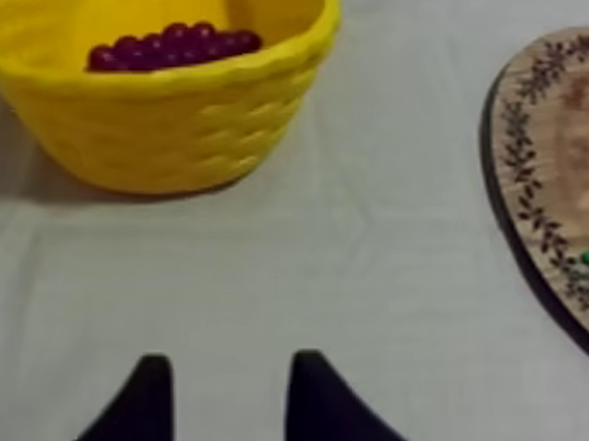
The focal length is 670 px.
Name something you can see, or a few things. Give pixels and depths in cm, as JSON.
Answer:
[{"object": "yellow basket", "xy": [151, 131], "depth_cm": 31.2}]

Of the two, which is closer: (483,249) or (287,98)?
(287,98)

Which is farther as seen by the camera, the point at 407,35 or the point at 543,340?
the point at 407,35

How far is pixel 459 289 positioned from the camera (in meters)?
0.365

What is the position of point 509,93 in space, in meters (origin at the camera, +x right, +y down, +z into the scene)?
(0.150, -0.087, 0.438)

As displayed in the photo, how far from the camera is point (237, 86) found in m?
0.301

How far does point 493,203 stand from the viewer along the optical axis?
1.308 feet

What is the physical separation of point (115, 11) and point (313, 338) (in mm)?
281

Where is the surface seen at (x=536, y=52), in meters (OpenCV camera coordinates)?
(0.183, -0.124, 0.463)

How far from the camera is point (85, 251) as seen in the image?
36.3 centimetres

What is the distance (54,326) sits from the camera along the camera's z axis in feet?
1.102

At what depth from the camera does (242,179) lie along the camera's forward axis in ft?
1.305

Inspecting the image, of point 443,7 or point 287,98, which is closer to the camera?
point 287,98

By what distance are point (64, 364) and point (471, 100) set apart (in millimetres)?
312

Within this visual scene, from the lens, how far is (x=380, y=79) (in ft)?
1.473

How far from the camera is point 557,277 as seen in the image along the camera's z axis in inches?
14.45

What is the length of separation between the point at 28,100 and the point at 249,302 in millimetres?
156

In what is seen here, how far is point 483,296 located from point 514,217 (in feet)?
0.181
